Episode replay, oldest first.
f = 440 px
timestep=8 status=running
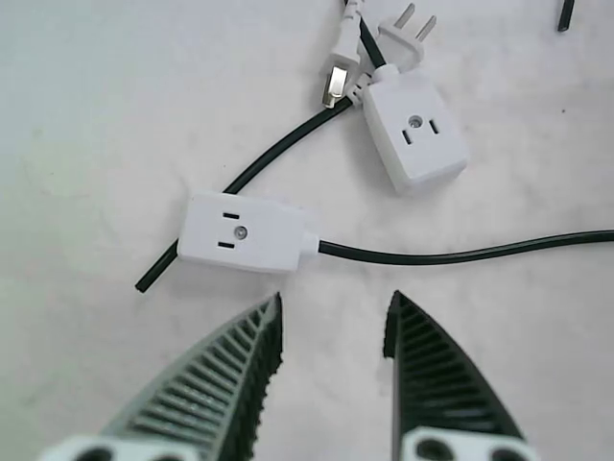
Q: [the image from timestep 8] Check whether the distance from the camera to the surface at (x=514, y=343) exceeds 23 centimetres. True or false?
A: False.
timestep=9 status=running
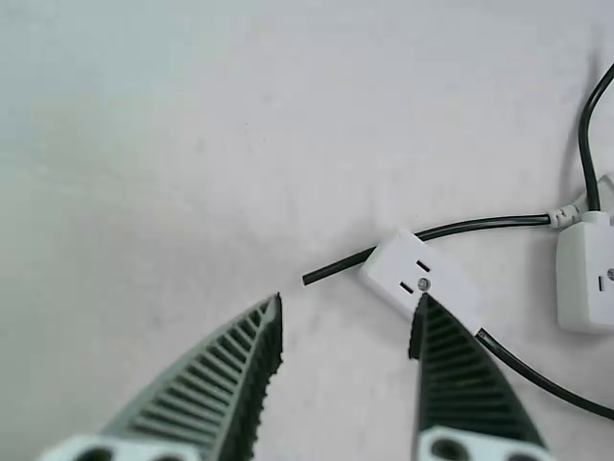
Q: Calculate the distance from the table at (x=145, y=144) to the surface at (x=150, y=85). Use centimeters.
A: Roughly 3.0 centimetres.
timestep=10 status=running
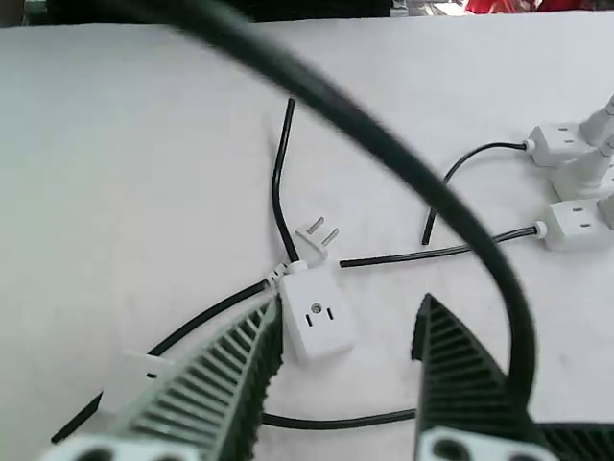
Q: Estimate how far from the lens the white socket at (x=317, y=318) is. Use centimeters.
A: Roughly 21.2 centimetres.
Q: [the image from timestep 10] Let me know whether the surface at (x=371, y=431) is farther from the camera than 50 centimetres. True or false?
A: False.
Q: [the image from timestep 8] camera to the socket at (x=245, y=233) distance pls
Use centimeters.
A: Roughly 16.5 centimetres.
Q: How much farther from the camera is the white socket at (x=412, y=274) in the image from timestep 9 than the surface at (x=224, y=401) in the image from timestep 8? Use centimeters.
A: 8.8 centimetres.
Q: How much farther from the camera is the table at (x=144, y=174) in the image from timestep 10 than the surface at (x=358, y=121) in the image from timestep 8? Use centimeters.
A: 6.6 centimetres.
